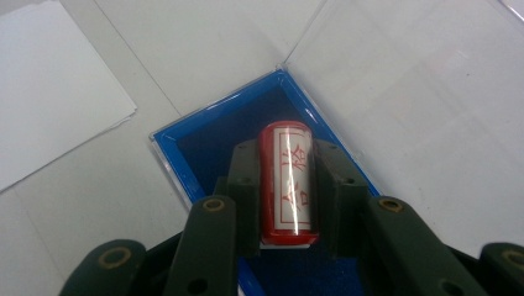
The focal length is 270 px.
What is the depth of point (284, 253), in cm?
12.6
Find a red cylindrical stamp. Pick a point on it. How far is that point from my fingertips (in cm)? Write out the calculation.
Where the fingertips would meet: pixel (282, 163), depth ~ 11.2 cm
Red cylindrical stamp: pixel (288, 194), depth ~ 8.4 cm
Forward = object depth - fingertip depth = 8.4 - 11.2 = -2.8 cm
Right of the fingertips ~ 0.0 cm
Down from the fingertips ~ 0.8 cm
Total distance = sqrt(forward**2 + right**2 + down**2) = sqrt((-2.8)**2 + 0.0**2 + 0.8**2) = 2.9 cm
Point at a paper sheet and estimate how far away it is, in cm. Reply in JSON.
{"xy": [66, 101], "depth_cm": 15.5}
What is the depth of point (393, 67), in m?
0.185
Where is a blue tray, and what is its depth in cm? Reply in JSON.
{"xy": [195, 142], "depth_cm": 13.9}
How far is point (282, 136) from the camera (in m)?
0.092
